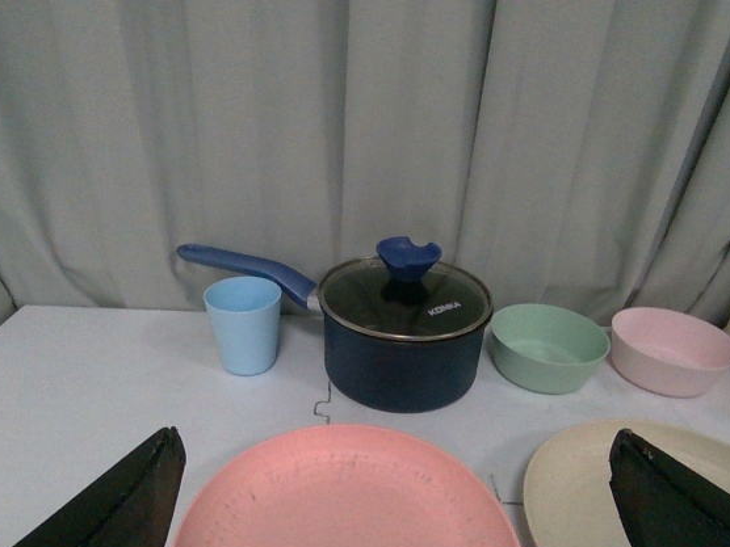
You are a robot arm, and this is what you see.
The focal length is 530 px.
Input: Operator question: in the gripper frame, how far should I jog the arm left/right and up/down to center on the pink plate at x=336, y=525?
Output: Left by 1.0 cm, down by 25.5 cm.
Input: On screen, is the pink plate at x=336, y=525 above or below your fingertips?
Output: Below.
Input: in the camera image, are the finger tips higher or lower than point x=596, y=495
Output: Higher.
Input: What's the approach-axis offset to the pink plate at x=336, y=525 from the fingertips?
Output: ~18.3 cm.
